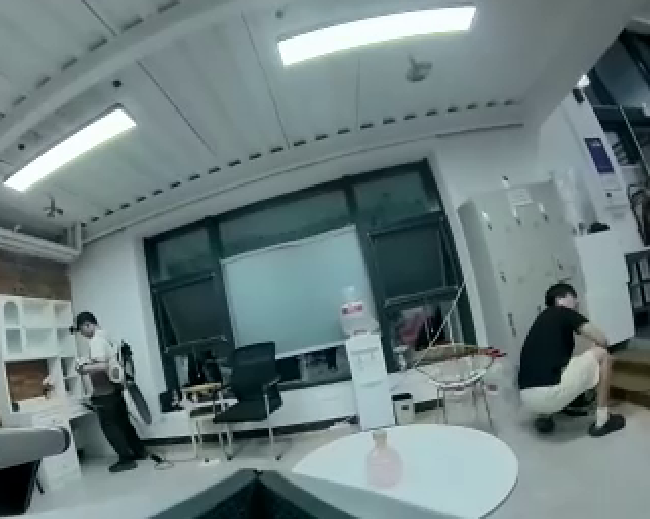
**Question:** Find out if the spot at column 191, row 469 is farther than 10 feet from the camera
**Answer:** no

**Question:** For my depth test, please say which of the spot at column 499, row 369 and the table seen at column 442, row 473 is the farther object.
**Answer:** the spot at column 499, row 369

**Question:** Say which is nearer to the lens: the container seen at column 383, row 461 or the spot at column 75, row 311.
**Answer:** the container seen at column 383, row 461

